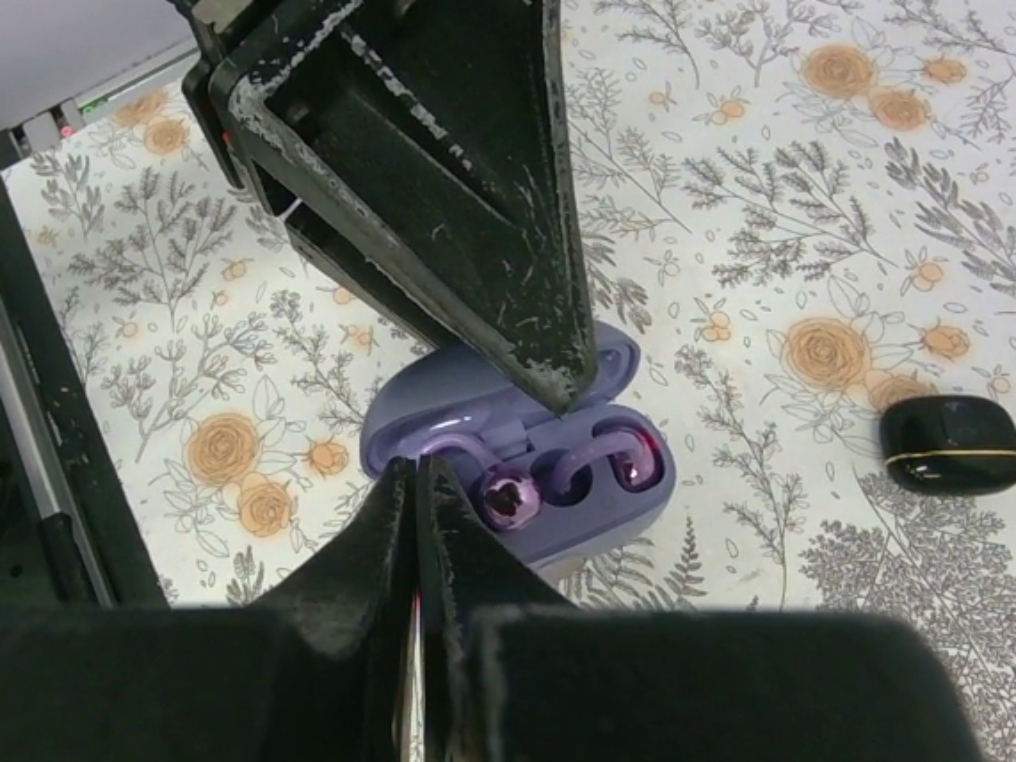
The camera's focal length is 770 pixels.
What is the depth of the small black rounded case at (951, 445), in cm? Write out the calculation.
Physical size ≈ 4.3 cm
Edges: (951, 396), (951, 495)
Apparent size = 495 - 396 = 99 px
Distance = focal length × physical size / apparent size = 770 × 4.3 / 99 = 33.4 cm
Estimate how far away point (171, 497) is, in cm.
38.9
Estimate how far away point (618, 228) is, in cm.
41.7
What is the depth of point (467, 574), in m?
0.09
